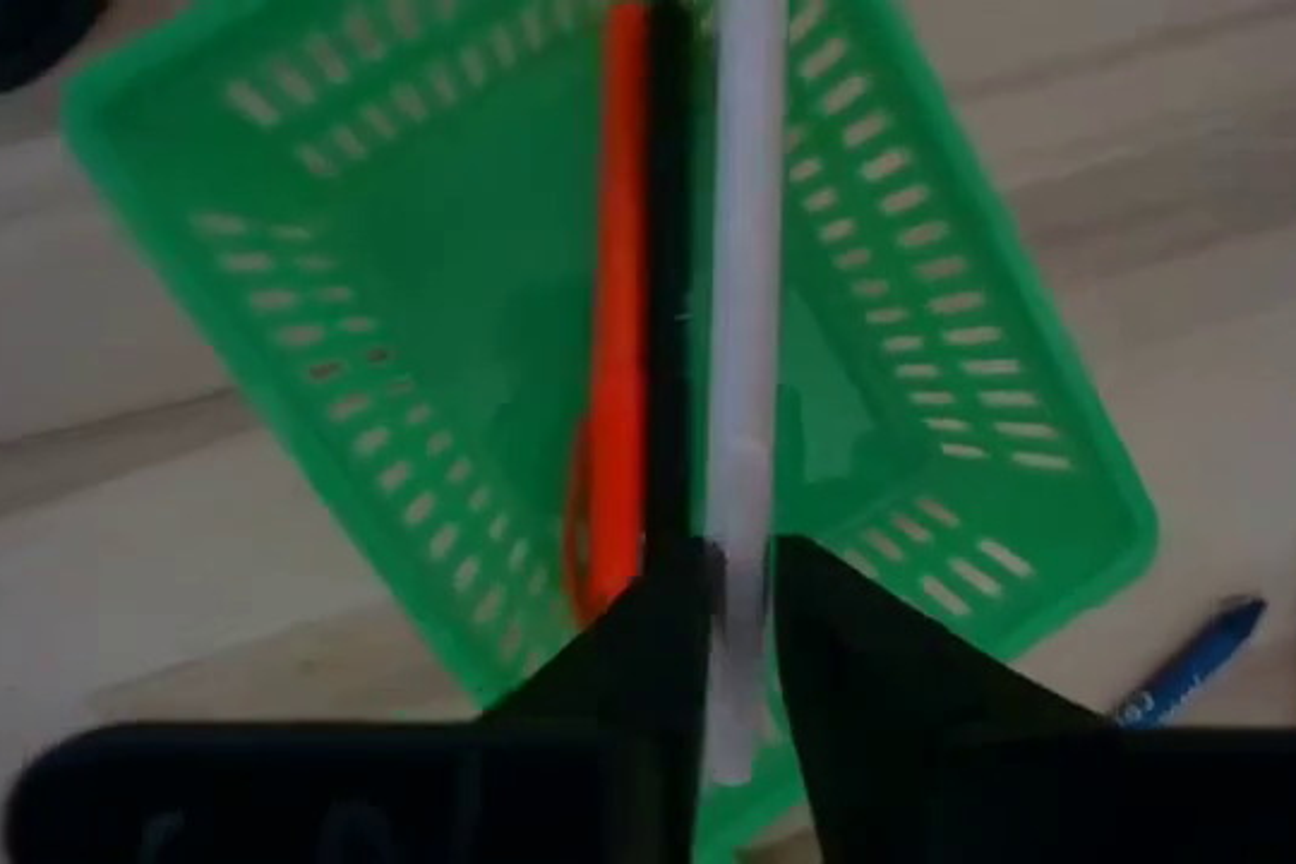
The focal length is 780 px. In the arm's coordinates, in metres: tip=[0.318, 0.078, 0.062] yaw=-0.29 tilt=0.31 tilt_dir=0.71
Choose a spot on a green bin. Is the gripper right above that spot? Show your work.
Green bin: pixel (267, 265)
Spot straight below the gripper: (682, 506)
Error right in the picture ≈ -0.075 m
Error up in the picture ≈ 0.048 m
Picture right, in the arm's axes = (cos(yaw), sin(yaw)) = (cos(-0.29), sin(-0.29)) = (0.958, -0.286)
Picture up, in the arm's axes = (-sin(yaw), cos(yaw)) = (0.286, 0.958)
Move = error right × picture right + error up × picture up = -0.075 × (0.958, -0.286) + 0.048 × (0.286, 0.958) = (-0.058, 0.067) m
Target = tip + move = (0.318, 0.078) + (-0.058, 0.067) = (0.260, 0.145) m
Length of the move = √((-0.058)² + 0.067²) = 0.089 m
Lined up (within 0.02 m)? 0.089 ≥ 0.02, so no
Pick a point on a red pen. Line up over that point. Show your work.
Red pen: pixel (622, 313)
Spot straight below the gripper: (682, 506)
Error right in the picture ≈ -0.012 m
Error up in the picture ≈ 0.040 m
Picture right, in the arm's axes = (cos(yaw), sin(yaw)) = (cos(-0.29), sin(-0.29)) = (0.958, -0.286)
Picture up, in the arm's axes = (-sin(yaw), cos(yaw)) = (0.286, 0.958)
Move = error right × picture right + error up × picture up = -0.012 × (0.958, -0.286) + 0.040 × (0.286, 0.958) = (0.000, 0.042) m
Target = tip + move = (0.318, 0.078) + (0.000, 0.042) = (0.318, 0.120) m
Length of the move = √(0.000² + 0.042²) = 0.042 m
Lined up before the move (within 0.02 m)? 0.042 ≥ 0.02, so no
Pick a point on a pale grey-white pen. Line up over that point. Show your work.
Pale grey-white pen: pixel (745, 361)
Spot straight below the gripper: (682, 506)
Error right in the picture ≈ -0.004 m
Error up in the picture ≈ 0.029 m
Picture right, in the arm's axes = (cos(yaw), sin(yaw)) = (cos(-0.29), sin(-0.29)) = (0.958, -0.286)
Picture up, in the arm's axes = (-sin(yaw), cos(yaw)) = (0.286, 0.958)
Move = error right × picture right + error up × picture up = -0.004 × (0.958, -0.286) + 0.029 × (0.286, 0.958) = (0.004, 0.029) m
Target = tip + move = (0.318, 0.078) + (0.004, 0.029) = (0.322, 0.107) m
Length of the move = √(0.004² + 0.029²) = 0.029 m
Lined up before the move (within 0.02 m)? 0.029 ≥ 0.02, so no
